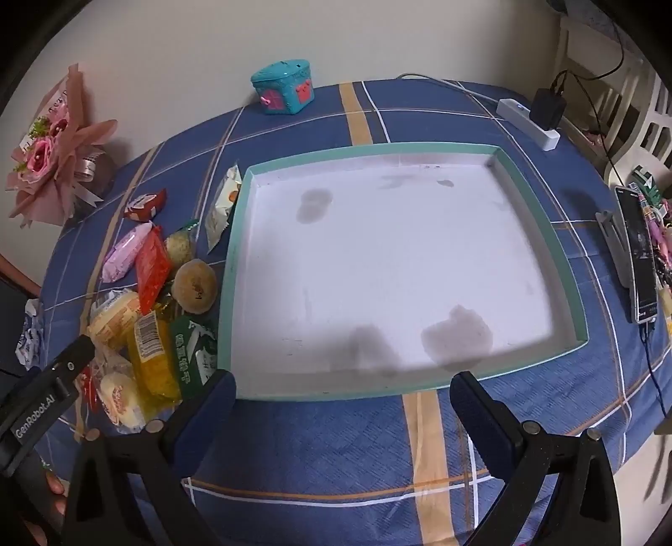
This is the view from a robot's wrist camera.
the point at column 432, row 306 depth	195 millimetres.
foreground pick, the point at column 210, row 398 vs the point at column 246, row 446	The point at column 210, row 398.
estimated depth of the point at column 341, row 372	186 millimetres.
